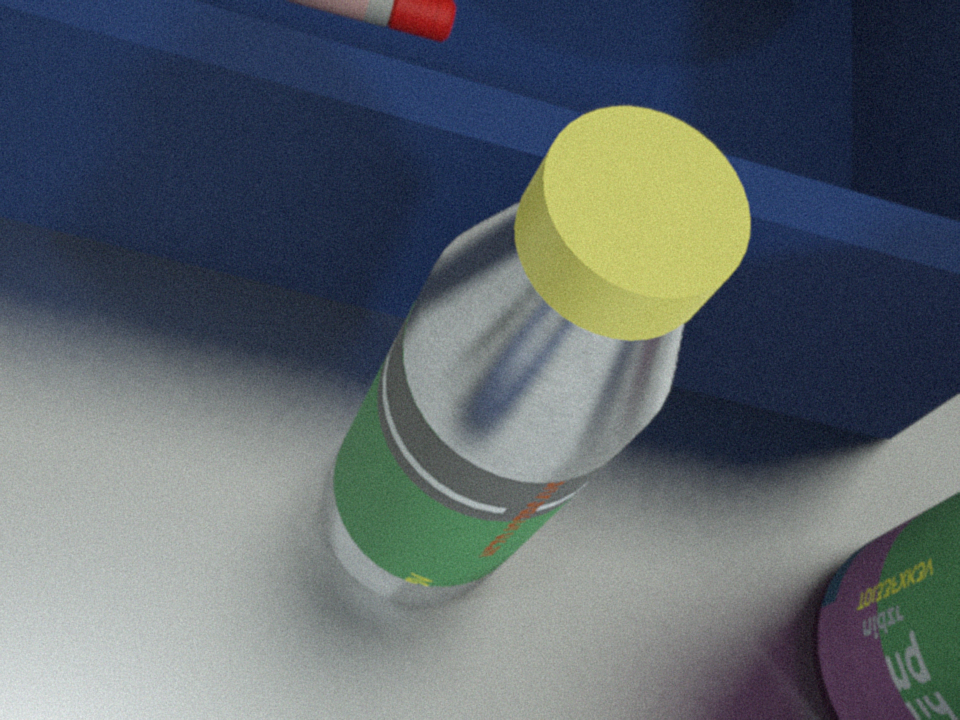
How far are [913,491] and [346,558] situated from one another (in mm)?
147

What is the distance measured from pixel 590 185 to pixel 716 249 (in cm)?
1.9

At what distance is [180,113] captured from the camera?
0.841 feet

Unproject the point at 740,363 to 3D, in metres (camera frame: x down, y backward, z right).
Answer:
(0.001, -0.315, 0.061)

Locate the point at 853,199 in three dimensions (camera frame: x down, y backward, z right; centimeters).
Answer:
(-3.2, -27.1, 7.5)

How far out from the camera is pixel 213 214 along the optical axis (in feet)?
0.942

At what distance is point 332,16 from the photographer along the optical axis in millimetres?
344

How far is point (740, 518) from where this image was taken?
1.049ft

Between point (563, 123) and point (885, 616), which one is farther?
point (885, 616)

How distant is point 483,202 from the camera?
270 mm

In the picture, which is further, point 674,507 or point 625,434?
point 674,507

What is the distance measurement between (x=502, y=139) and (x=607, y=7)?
0.443ft

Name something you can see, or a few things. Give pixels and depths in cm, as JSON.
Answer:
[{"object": "bottle", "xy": [533, 354], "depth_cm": 19.5}]

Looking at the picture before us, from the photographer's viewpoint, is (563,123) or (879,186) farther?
(879,186)

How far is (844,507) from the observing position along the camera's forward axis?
32.9 cm

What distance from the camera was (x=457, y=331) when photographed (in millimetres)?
203

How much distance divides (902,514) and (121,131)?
0.675ft

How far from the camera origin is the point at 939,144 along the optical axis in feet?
1.071
